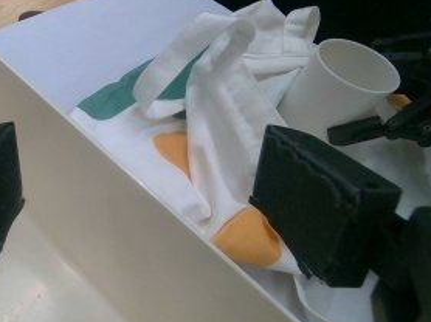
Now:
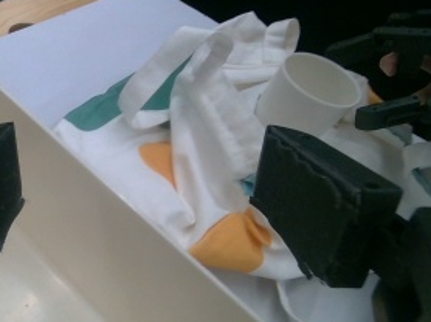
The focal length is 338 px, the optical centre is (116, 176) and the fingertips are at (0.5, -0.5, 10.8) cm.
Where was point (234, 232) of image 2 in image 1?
[252, 226]
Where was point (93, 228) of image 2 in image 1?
[110, 217]
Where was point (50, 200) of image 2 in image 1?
[63, 188]
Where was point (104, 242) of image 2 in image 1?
[121, 232]
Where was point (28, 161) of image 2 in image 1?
[39, 151]
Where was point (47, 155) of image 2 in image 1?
[62, 141]
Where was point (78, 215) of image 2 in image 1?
[94, 204]
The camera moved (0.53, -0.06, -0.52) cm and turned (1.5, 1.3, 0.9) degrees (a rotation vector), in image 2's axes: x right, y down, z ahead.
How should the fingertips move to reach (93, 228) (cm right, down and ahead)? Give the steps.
Same point in image 1: (110, 217)
Lens distortion: small
With the camera's turn undone = (110, 217) rotated by (-1.5, -1.3, -0.9) degrees = (103, 226)
Parallax in x = 103 - 93 = 10 px
Pixels from centre = 103 - 116 = -13 px
Depth = (focal length * move right - pixels from centre * move ahead) / parallax = (338 * 0.53 - (-13) * (-0.52)) / 10 = (179.14 - 6.76) / 10 = 172.38 / 10 = 17.2 cm
Right of the camera = (x - centre x) * depth / focal length = (93 - 116) * 17.2 / 338 = -1.2 cm
Down from the camera = (y - centre y) * depth / focal length = (228 - 176) * 17.2 / 338 = 2.6 cm
From the fingertips = (right, down, depth) - fingertips = (-1.2, 2.6, 17.2) - (0.5, -0.5, 10.8) = (-1.7, 3.1, 6.4) cm
If I closed now, would that point be between the fingertips? no
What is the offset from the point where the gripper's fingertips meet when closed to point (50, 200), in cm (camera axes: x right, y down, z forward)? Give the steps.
Same point in image 1: (63, 188)
Lens distortion: small
With the camera's turn undone = (63, 188) rotated by (-1.5, -1.3, -0.9) degrees = (55, 198)
Parallax in x = 55 - 50 = 5 px, too small to triangulate
Depth by eye: about 19.4 cm
Right of the camera = (x - centre x) * depth / focal length = (50 - 116) * 19.4 / 338 = -3.8 cm
Down from the camera = (y - centre y) * depth / focal length = (200 - 176) * 19.4 / 338 = 1.4 cm
From the fingertips = (right, down, depth) - fingertips = (-3.8, 1.4, 19.4) - (0.5, -0.5, 10.8) = (-4.3, 1.9, 8.6) cm
If I closed now, would that point be between the fingertips? no
